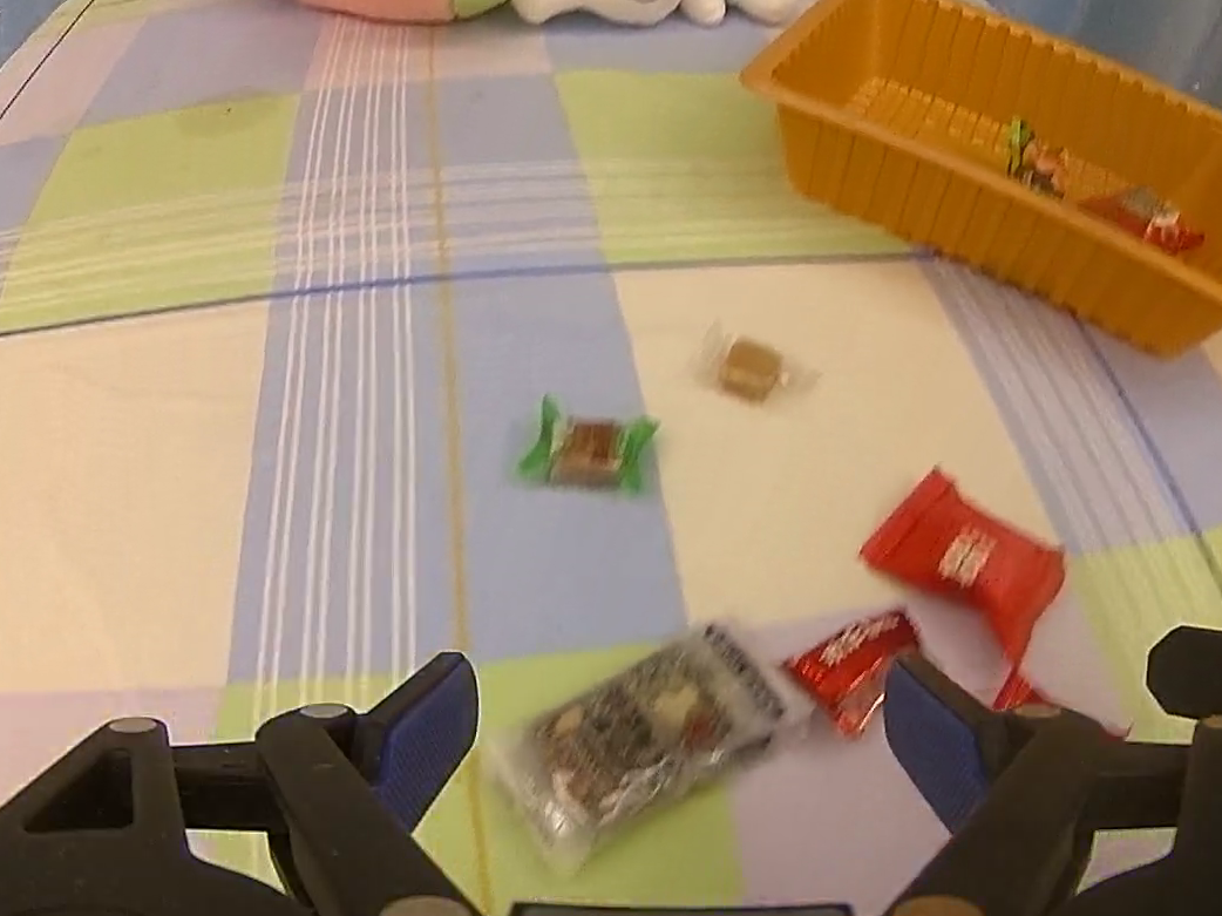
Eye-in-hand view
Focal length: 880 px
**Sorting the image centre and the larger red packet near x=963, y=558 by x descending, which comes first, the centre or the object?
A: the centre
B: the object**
B: the object

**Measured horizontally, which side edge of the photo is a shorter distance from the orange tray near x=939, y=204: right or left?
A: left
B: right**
B: right

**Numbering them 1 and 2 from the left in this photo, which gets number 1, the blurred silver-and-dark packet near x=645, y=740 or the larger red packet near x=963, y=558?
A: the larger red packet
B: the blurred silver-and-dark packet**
B: the blurred silver-and-dark packet

